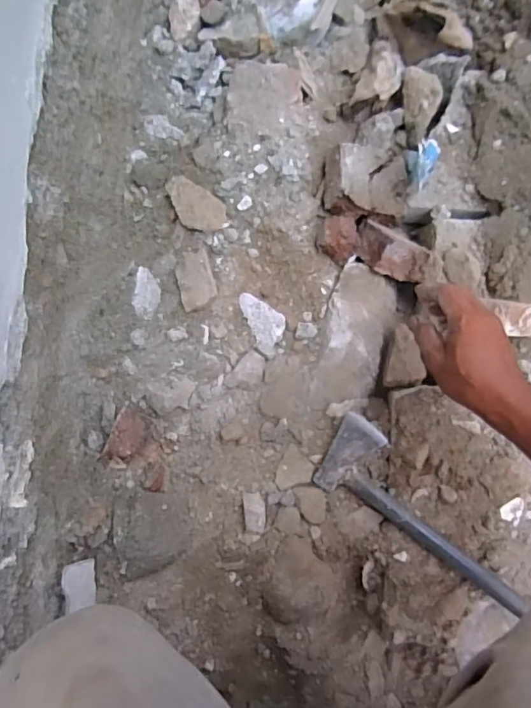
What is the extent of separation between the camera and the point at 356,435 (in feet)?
1.90

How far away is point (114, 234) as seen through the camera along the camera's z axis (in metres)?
0.66

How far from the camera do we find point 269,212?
2.179ft

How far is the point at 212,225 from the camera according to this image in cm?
64.6

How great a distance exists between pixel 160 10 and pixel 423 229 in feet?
1.62

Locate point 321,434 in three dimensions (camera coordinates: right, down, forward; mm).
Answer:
(67, 97, 608)

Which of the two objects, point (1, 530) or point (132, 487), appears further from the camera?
point (132, 487)

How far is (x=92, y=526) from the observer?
0.60 meters

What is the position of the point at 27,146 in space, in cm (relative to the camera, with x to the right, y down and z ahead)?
(-22.5, -19.6, 47.8)

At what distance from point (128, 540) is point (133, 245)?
36.6cm

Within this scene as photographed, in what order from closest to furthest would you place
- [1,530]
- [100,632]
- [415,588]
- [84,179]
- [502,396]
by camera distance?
[100,632]
[502,396]
[1,530]
[415,588]
[84,179]

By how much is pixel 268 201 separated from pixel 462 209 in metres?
0.25

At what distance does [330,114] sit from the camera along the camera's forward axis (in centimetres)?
68.8

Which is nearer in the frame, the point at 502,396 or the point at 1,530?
the point at 502,396

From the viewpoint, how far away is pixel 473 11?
2.249 feet

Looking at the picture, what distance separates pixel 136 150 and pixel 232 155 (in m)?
0.13

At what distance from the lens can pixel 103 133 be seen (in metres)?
0.65

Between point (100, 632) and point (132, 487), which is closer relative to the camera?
point (100, 632)

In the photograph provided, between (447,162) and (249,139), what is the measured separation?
0.859 ft

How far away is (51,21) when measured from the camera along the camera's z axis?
517 millimetres

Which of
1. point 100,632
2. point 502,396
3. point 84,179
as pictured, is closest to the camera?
point 100,632

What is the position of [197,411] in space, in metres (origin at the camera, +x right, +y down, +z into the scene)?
(-0.085, 0.071, 0.626)

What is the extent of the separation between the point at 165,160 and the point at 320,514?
0.50m
